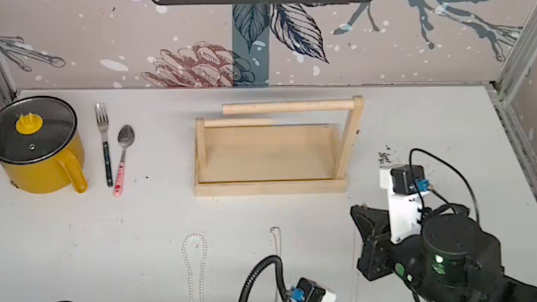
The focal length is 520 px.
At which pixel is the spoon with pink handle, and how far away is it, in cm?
(126, 135), 113.0 cm
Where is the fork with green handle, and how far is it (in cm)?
(100, 110), 117.8 cm
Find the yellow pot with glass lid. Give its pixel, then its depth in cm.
(39, 143), 97.6 cm
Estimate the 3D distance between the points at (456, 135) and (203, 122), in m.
0.57
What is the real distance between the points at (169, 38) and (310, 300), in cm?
70.6
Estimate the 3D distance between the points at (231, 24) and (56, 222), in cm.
55.1
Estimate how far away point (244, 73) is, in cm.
124.4
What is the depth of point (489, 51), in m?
1.20
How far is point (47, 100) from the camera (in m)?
1.05
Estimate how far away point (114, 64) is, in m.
1.22
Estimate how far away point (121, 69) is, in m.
1.23
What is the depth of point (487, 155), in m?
1.11
